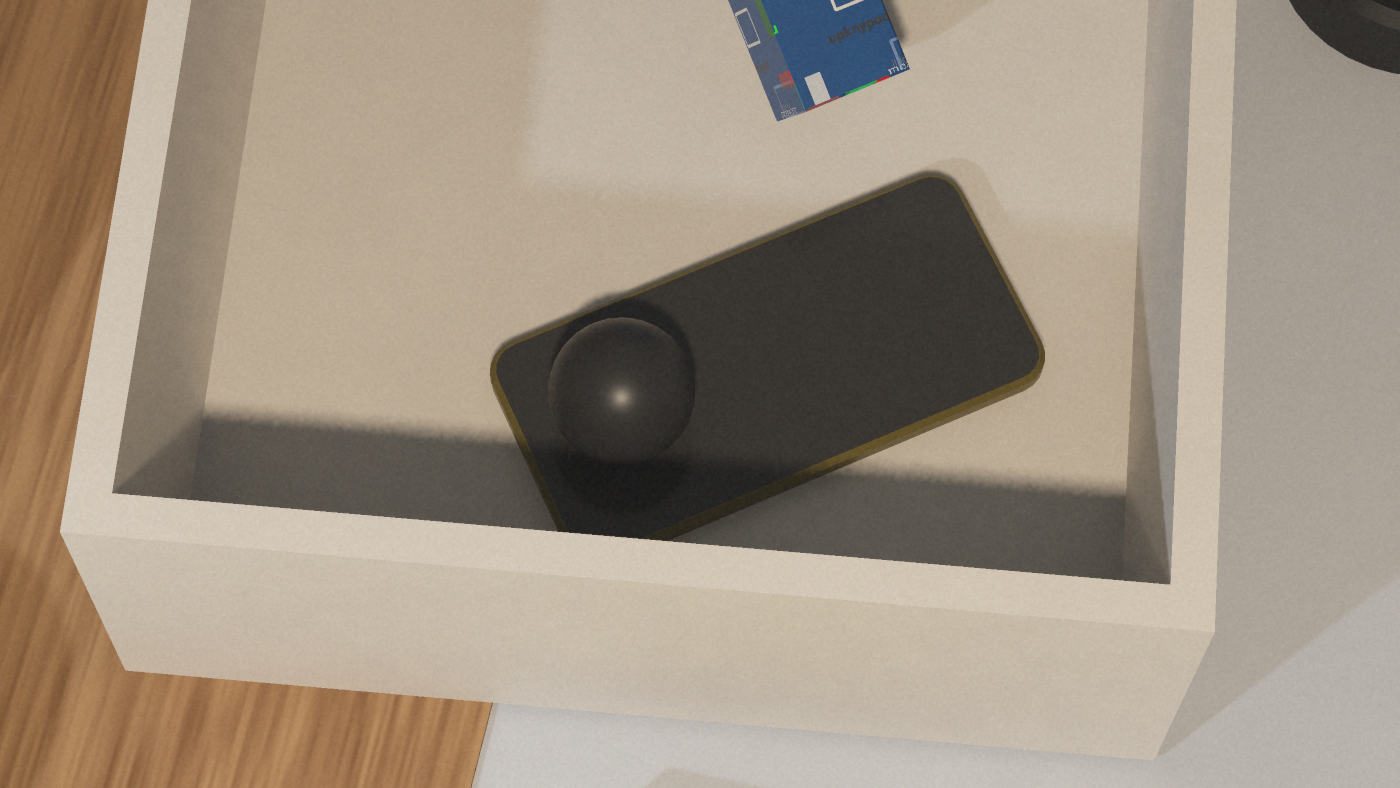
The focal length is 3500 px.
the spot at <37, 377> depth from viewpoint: 1054 millimeters
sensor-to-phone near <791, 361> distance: 1047 millimeters
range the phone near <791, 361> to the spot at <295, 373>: 149 millimeters
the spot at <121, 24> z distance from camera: 1099 millimeters
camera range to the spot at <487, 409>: 1049 millimeters
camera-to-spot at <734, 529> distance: 1035 millimeters
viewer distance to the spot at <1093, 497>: 1040 millimeters
